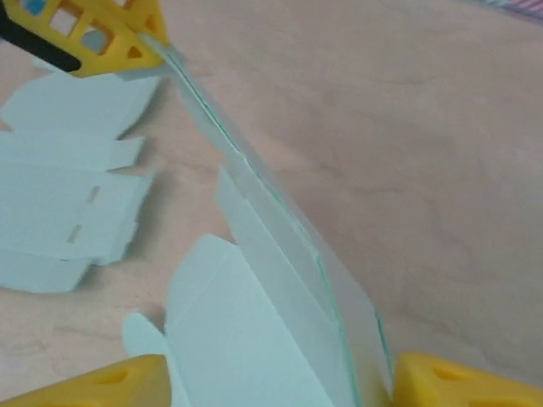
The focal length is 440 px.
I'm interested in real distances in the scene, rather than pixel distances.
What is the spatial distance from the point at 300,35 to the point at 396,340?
36.1 cm

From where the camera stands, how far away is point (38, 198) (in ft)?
1.484

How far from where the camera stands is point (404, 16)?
1.640 feet

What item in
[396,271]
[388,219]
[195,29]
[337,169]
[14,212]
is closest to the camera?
[396,271]

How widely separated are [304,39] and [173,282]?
31.7 centimetres

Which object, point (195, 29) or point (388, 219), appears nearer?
point (388, 219)

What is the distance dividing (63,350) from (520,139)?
0.439 m

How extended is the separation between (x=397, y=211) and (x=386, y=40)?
21.9 centimetres

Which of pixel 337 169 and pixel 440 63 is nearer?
pixel 337 169

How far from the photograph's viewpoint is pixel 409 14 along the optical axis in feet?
1.635

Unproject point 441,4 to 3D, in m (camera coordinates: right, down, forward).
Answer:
(0.195, -0.227, 0.497)

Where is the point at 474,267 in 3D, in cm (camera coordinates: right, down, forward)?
(16.0, 5.0, 33.7)

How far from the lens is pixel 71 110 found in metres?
0.513

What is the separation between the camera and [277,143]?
43.6cm

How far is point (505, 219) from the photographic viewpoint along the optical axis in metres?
0.353

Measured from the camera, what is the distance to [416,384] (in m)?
0.078

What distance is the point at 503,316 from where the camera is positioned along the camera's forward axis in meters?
0.315
